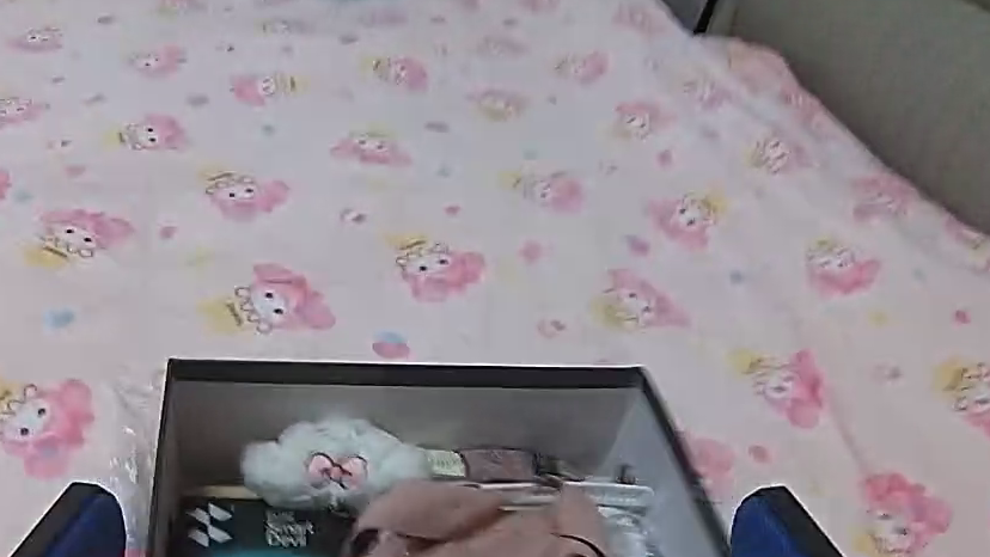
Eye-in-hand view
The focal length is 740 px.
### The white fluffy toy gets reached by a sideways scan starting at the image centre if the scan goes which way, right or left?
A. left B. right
A

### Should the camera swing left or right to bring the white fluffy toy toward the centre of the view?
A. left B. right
A

